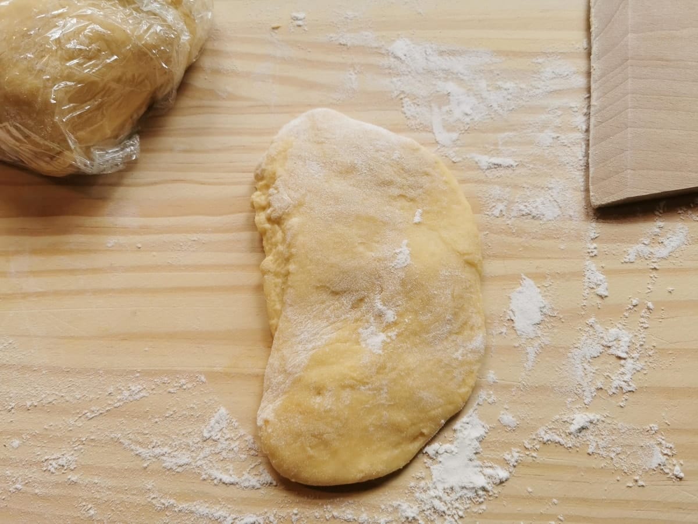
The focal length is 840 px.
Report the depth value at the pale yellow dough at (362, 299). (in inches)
14.4in.
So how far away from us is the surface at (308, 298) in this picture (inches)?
14.4in.
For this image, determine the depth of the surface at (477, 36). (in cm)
42.3cm.
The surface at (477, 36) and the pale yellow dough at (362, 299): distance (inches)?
6.1in.
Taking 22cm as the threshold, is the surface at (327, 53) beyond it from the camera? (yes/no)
Yes.
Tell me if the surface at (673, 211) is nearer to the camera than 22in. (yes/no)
Yes.
